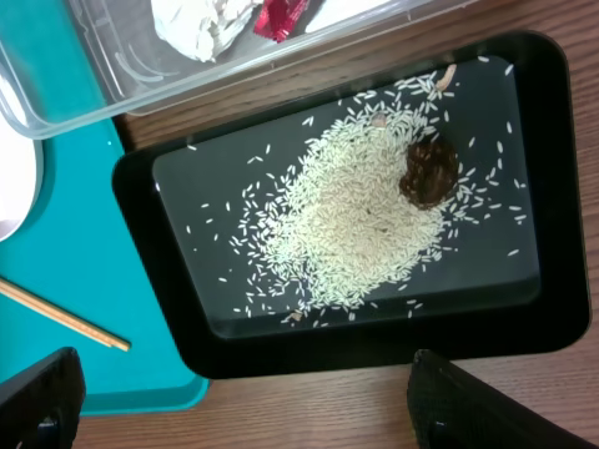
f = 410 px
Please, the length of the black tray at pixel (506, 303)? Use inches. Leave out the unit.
10.9

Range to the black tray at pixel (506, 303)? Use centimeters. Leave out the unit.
27.9

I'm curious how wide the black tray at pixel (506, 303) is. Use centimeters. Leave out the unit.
19.5

